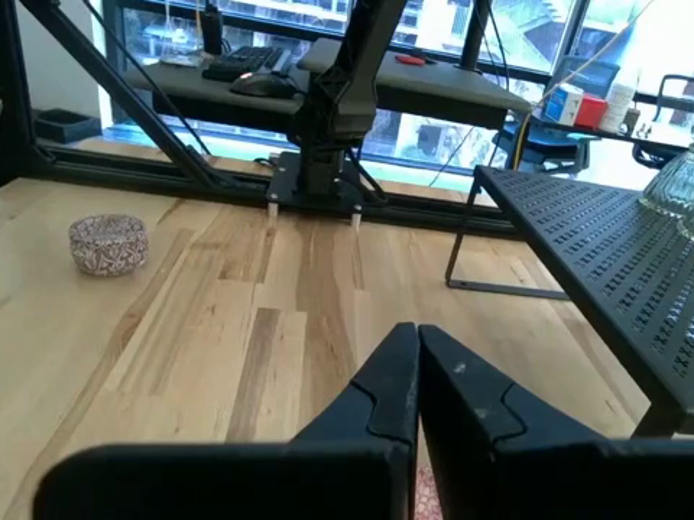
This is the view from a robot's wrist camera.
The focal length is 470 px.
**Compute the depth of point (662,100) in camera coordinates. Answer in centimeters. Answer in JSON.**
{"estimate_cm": 299.4}

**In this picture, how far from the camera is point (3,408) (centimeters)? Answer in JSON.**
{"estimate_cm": 30.0}

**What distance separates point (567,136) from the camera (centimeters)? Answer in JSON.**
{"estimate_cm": 278.7}

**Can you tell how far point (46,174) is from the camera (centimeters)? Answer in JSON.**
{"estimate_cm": 59.7}

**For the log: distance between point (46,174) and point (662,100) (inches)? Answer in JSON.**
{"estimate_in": 140.7}

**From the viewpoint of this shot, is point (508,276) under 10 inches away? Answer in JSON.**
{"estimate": false}

